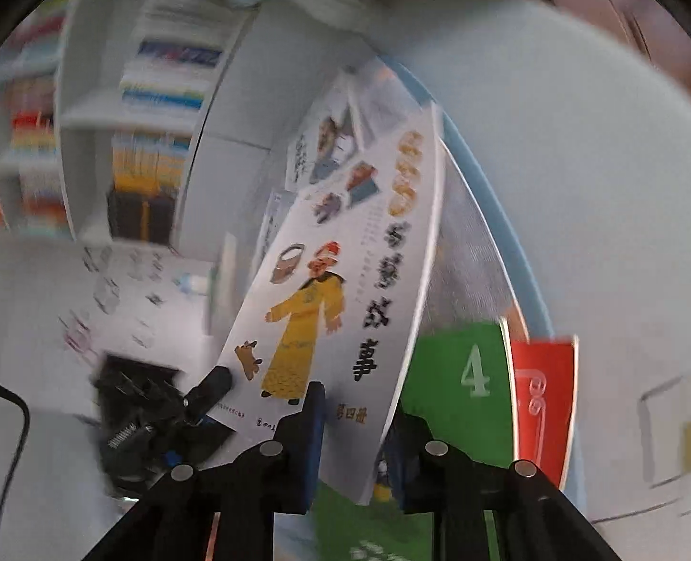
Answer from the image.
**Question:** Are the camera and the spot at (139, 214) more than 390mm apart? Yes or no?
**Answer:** yes

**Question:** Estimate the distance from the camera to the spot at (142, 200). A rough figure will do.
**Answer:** About 687mm from the camera.

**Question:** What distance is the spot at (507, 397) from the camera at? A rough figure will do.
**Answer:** 96mm.

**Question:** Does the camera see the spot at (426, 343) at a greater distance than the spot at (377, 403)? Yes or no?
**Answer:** yes

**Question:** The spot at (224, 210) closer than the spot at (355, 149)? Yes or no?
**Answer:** no

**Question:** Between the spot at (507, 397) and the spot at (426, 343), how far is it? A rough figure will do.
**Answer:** Around 49mm.

